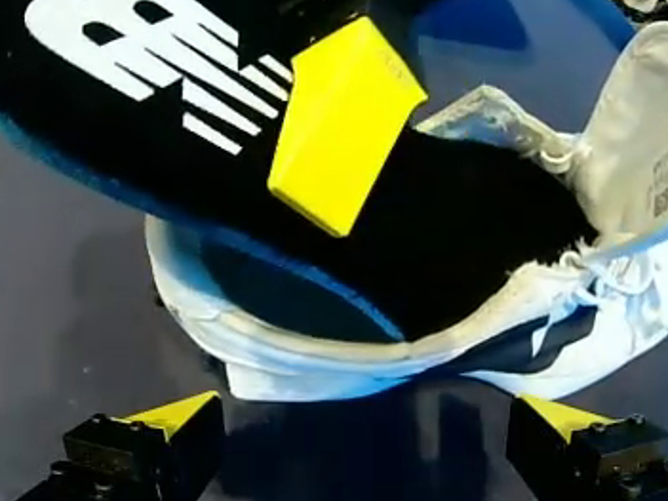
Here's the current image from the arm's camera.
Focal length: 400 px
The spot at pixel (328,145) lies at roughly 6.9 centimeters from the camera.
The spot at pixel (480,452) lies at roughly 17.8 centimeters from the camera.
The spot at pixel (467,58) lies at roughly 30.4 centimeters from the camera.
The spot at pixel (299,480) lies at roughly 17.6 centimeters from the camera.
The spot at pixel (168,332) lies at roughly 20.9 centimeters from the camera.
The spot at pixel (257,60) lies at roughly 7.1 centimeters from the camera.
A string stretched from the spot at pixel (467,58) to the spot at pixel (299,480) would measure 33.4 centimeters.
